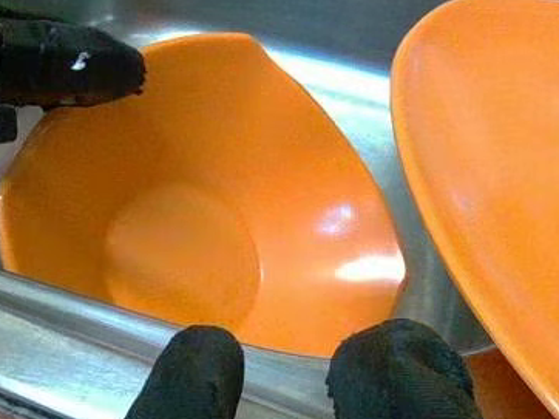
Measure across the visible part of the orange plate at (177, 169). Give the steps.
Actual size ≈ 18.1 cm
Edge pixels: (39, 126), (396, 237)
Apparent size = √((396 - 39)² + (237 - 126)²) = 374 px
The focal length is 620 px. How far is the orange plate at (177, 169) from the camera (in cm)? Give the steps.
Distance from the camera = focal length · actual size / apparent size = 620 · 18.1 / 374 = 30.0 cm
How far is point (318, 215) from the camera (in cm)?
33.5
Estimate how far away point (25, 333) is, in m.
0.140
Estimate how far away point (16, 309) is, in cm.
14.6
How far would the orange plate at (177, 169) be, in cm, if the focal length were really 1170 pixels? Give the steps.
Distance from the camera = focal length · actual size / apparent size = 1170 · 18.1 / 374 = 56.6 cm
